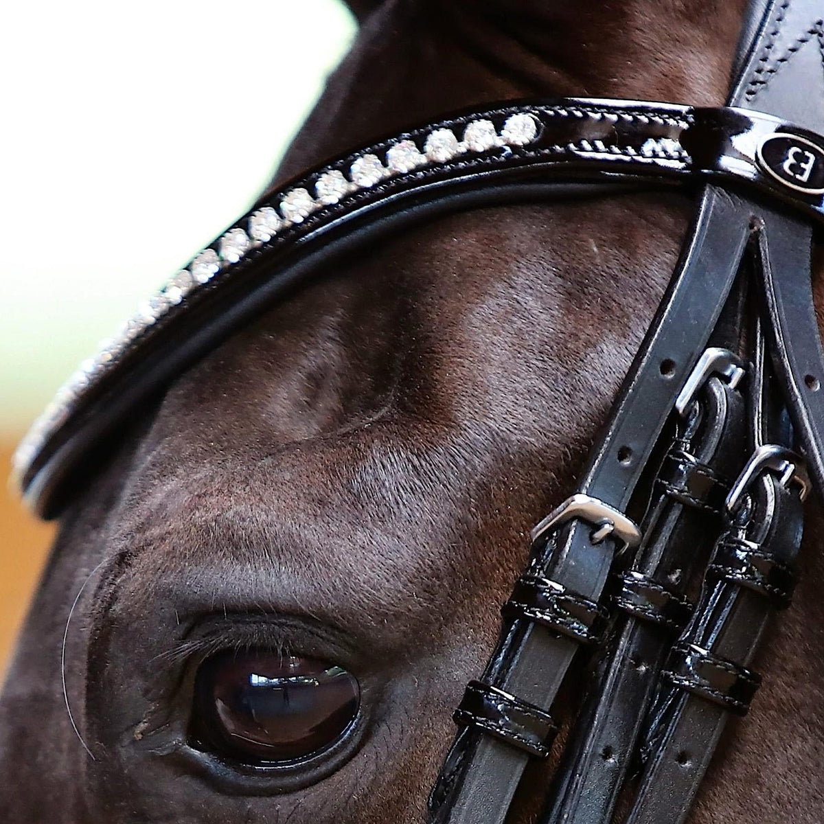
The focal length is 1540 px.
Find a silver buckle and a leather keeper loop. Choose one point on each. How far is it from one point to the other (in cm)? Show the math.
Silver buckle: pixel (592, 516), depth ≈ 35.6 cm
Leather keeper loop: pixel (507, 718), depth ≈ 34.9 cm
Gap in the image plane ≈ 4.9 cm
Depth gap = 35.6 - 34.9 = 0.7 cm
Distance = sqrt(gap in the image plane^2 + depth gap^2) = sqrt(4.9^2 + 0.7^2) = 4.9 cm
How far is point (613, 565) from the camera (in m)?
0.361
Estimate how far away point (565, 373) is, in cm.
37.7
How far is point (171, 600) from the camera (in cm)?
36.8
